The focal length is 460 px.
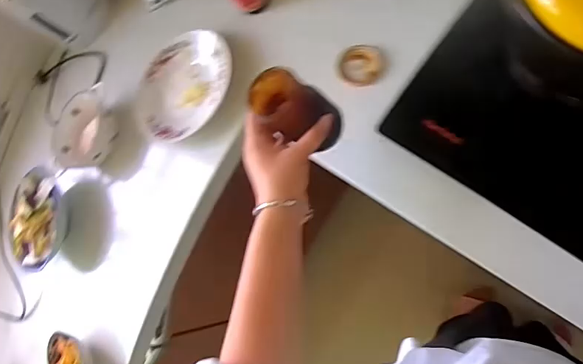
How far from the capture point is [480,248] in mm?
501

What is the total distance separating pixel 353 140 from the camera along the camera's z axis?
579 millimetres

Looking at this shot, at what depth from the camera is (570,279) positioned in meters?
0.455

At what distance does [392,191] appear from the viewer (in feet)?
1.810

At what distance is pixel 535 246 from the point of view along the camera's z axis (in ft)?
1.563

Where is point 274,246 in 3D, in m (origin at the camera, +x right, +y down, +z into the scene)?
(-0.016, 0.058, 0.417)

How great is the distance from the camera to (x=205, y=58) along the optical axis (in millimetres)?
652

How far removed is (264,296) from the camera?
0.400 metres

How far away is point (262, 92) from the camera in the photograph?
43.8 cm

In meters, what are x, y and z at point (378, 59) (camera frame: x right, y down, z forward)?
(0.108, -0.166, 0.593)

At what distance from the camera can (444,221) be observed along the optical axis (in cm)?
52.3
